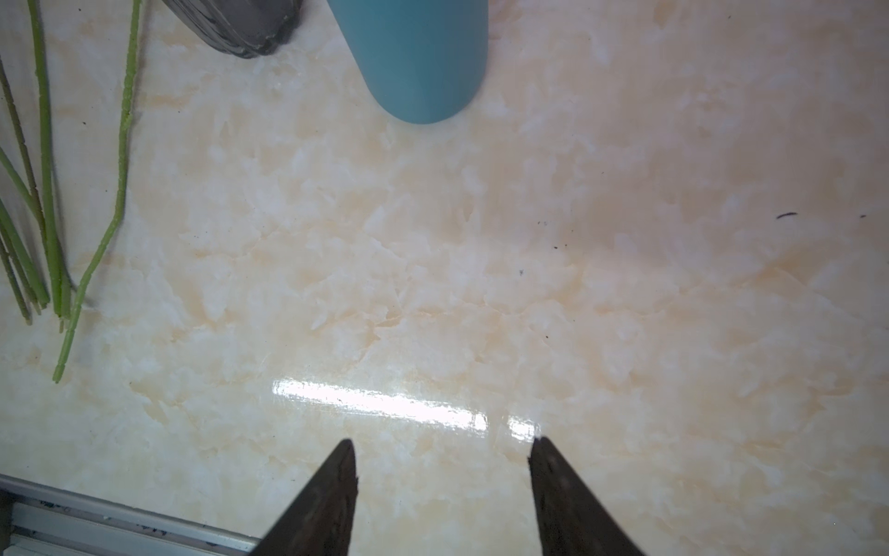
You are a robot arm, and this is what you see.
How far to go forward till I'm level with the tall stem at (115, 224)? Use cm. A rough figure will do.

about 21 centimeters

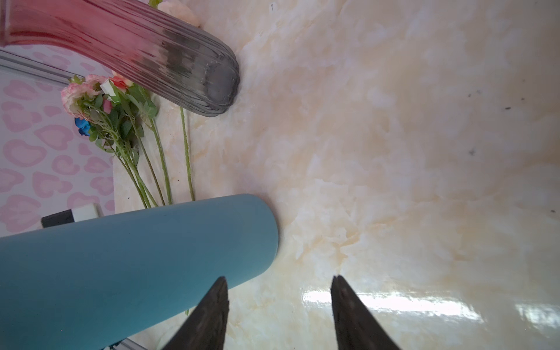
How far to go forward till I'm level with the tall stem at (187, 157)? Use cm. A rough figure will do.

about 27 centimeters

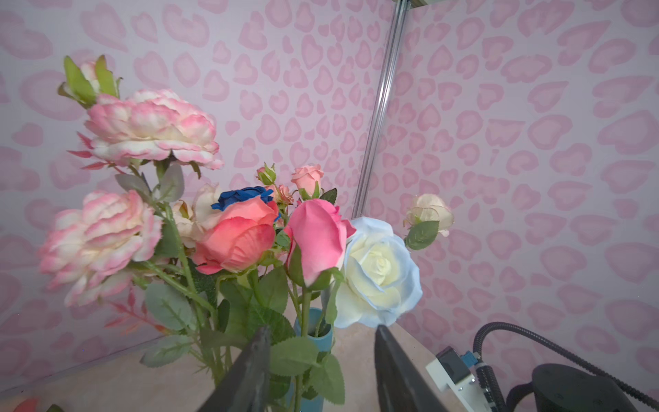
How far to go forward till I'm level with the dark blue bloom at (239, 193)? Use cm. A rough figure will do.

about 16 centimeters

